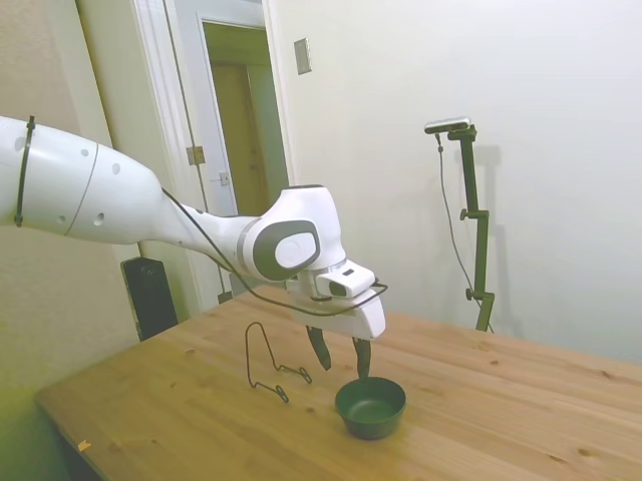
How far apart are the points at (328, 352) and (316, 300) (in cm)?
14.2
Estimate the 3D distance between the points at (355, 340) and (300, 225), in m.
0.22
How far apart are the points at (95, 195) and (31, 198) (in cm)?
5.4
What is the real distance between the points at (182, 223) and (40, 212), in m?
0.20
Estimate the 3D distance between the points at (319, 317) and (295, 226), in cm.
19.8
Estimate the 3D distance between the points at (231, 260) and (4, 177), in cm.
30.0
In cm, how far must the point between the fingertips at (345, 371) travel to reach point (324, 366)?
4.3
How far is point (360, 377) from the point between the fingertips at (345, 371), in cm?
4.6
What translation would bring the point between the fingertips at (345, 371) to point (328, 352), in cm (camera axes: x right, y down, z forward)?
-3.0, -2.7, 2.5
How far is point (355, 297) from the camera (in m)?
0.61
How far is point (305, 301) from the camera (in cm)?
70.3
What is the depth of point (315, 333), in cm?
72.1
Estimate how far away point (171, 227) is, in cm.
56.6
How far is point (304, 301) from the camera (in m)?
0.70
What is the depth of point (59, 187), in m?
0.39
